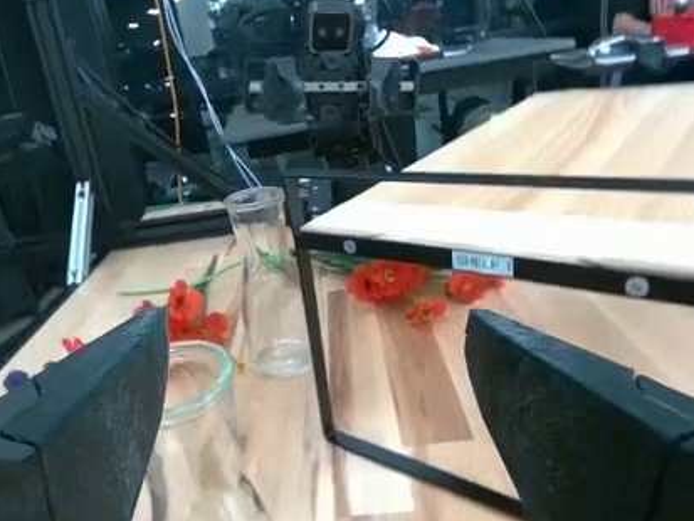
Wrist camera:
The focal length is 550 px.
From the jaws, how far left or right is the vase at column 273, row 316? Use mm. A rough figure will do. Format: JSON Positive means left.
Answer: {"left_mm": 12}
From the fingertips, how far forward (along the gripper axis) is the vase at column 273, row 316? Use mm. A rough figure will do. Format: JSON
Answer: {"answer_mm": 297}
